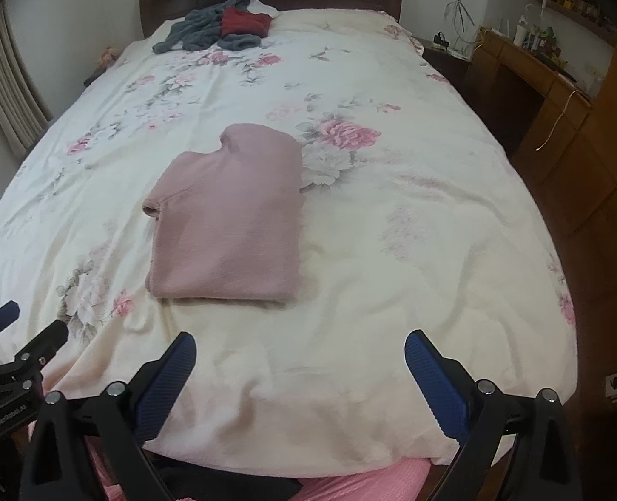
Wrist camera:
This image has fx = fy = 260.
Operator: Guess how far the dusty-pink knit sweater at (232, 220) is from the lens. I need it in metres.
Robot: 0.312 metres
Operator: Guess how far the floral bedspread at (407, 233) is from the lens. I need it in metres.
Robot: 0.360 metres
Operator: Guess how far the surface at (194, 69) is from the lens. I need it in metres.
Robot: 0.739 metres
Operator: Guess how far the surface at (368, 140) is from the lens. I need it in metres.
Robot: 0.467 metres
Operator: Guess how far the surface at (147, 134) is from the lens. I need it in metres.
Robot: 0.540 metres
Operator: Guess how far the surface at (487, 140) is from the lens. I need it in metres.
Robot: 0.512 metres
